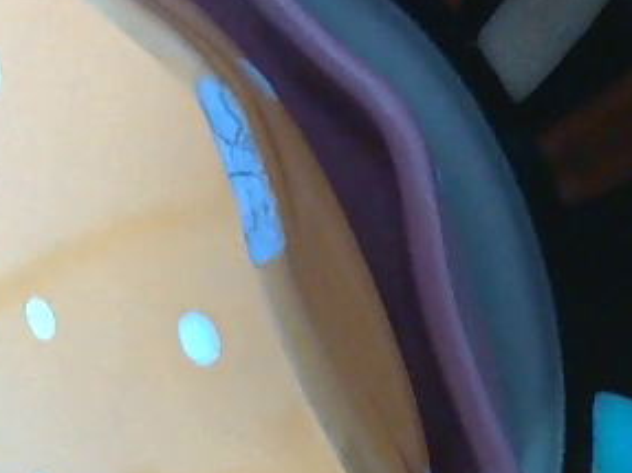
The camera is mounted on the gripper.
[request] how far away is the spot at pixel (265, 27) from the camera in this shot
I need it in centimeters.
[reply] 12.7
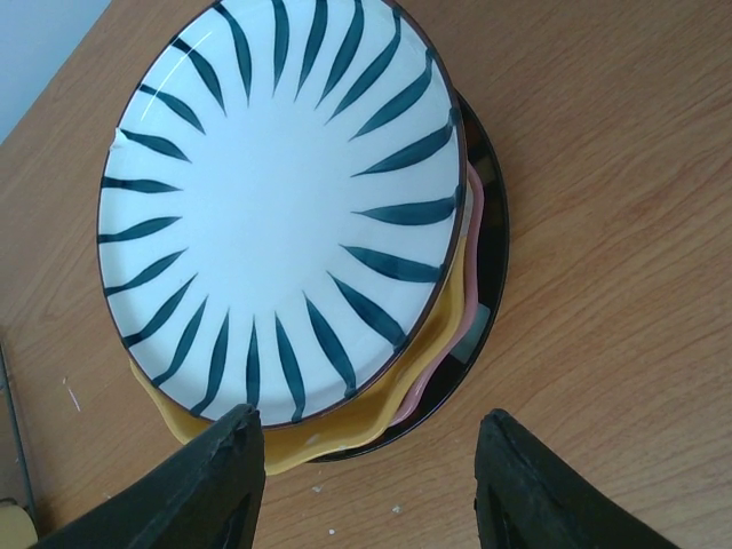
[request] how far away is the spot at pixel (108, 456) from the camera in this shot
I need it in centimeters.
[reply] 32.9
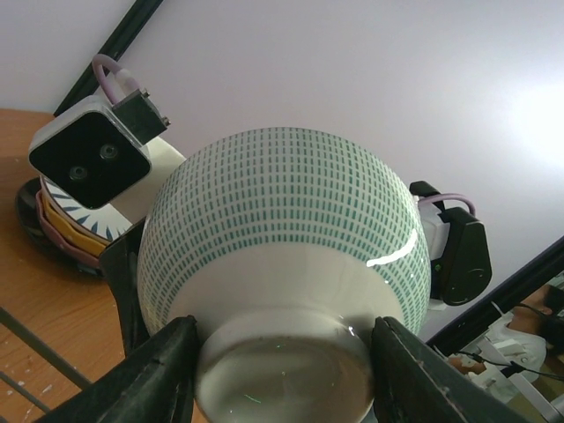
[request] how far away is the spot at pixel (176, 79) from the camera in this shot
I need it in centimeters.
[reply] 77.6
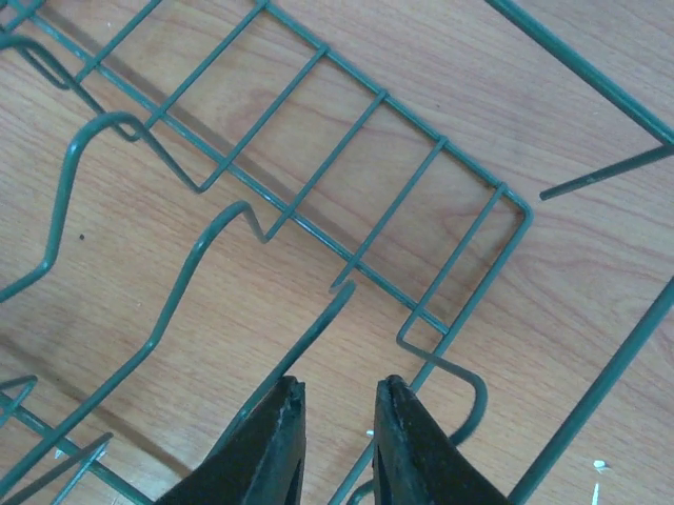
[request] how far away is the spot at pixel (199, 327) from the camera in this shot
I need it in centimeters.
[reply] 15.4
